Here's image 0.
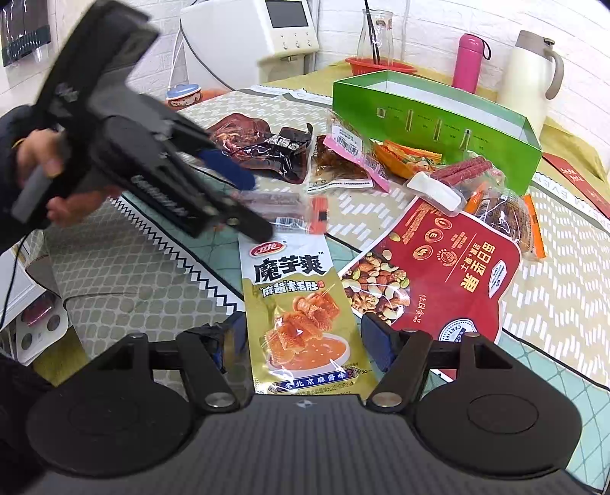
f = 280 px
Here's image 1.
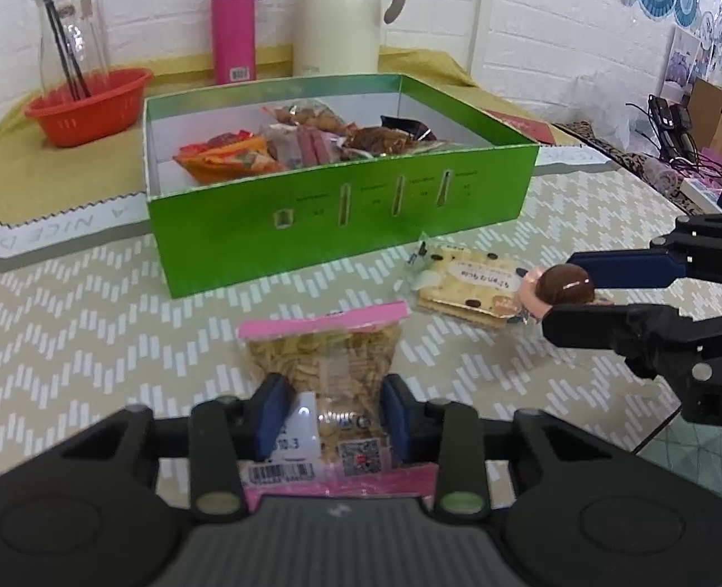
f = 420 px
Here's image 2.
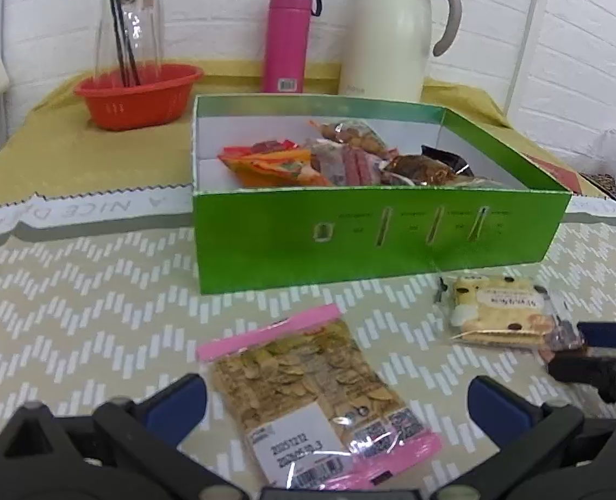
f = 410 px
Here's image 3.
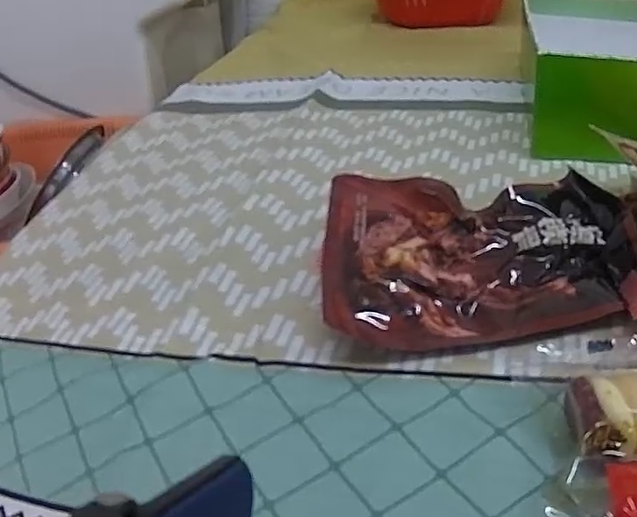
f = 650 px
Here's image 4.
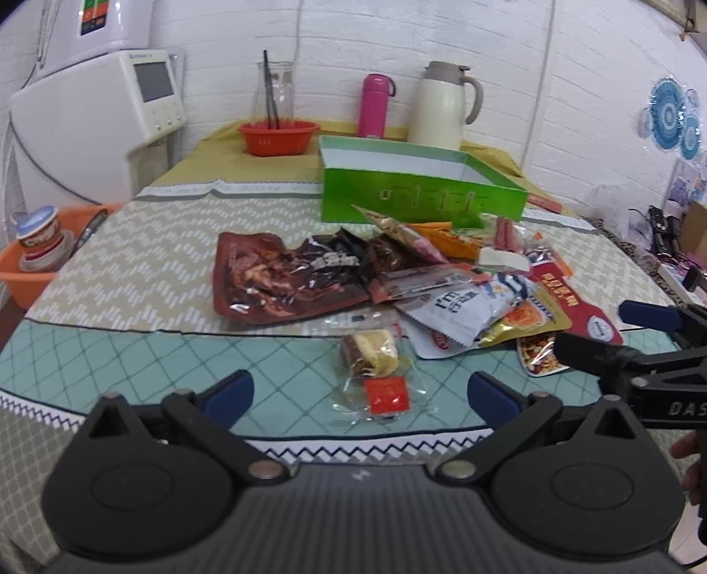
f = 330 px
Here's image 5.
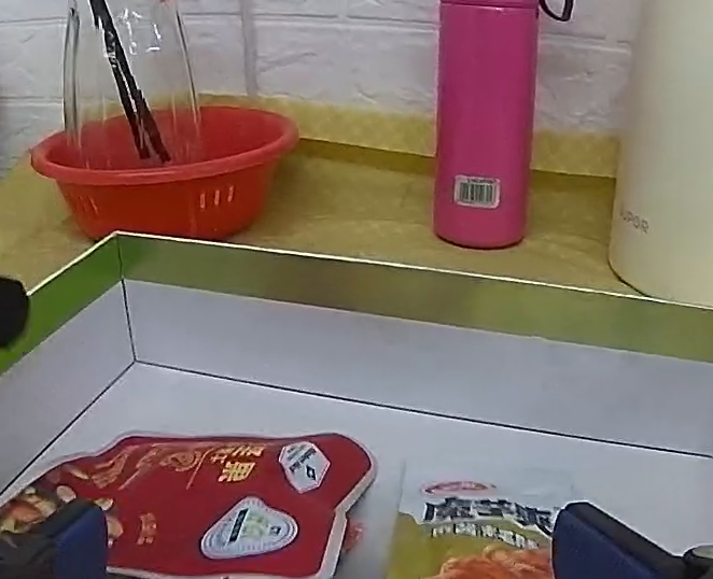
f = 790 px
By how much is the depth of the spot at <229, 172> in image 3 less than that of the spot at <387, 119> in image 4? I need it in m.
0.343 meters.

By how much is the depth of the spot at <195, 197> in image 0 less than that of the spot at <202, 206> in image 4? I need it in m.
0.249 meters.

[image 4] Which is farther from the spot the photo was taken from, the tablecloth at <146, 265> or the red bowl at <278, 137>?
The red bowl.

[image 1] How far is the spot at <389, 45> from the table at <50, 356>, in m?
0.714 meters.

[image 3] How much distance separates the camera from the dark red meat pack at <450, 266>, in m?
0.273 meters.

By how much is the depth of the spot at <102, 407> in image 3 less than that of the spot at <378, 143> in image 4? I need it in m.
0.280 meters.

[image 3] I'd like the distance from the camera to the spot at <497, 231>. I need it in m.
0.285 meters.

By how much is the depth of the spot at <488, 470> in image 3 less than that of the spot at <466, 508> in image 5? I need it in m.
0.067 meters.

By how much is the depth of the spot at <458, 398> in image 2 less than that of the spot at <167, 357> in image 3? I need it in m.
0.083 meters.

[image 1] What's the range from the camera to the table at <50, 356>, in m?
0.190 meters.

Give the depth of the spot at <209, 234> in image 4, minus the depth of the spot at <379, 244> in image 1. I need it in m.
0.061 meters.

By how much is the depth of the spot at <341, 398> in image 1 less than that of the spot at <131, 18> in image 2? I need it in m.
0.279 meters.

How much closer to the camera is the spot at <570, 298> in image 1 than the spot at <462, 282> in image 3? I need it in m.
0.108 meters.

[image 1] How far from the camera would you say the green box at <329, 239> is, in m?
0.258 meters.

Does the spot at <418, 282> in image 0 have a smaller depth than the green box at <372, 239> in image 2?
Yes.

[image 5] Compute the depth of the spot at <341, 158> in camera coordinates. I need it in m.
0.614 meters.

